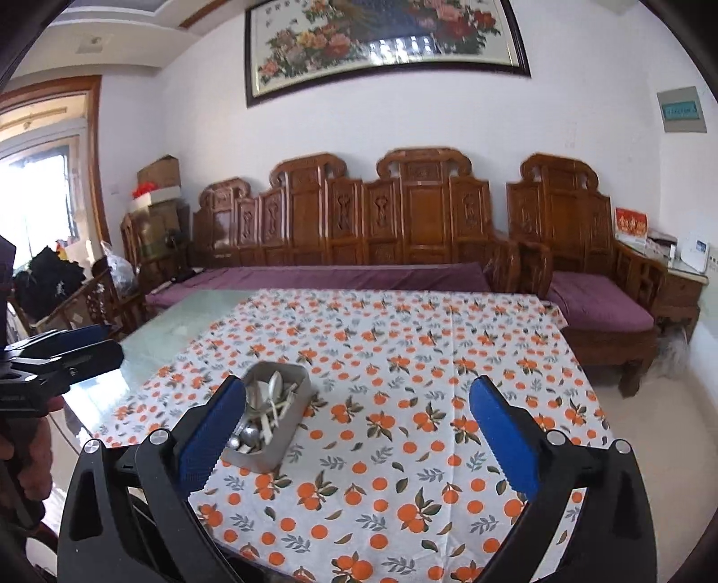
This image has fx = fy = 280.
**distance from the tin at (x=269, y=449) to the surface at (x=356, y=261) in centimeters? Roughly is fine.**
About 132 centimetres

**Work out how far the tin at (x=269, y=449) is from the camera's viewpoint. I need it in centimeters. Roughly is fine.**
About 34 centimetres

**At what distance from the camera does the surface at (x=529, y=132) appear in centimeters? Roughly is fine.**
About 111 centimetres

**From where this photo was taken, how far away is the carved wooden sofa at (x=404, y=211) in centimeters? Roughly is fine.**
About 144 centimetres

**what is distance of the surface at (x=475, y=135) to the camera
I need it in centimeters. Roughly is fine.**
About 122 centimetres

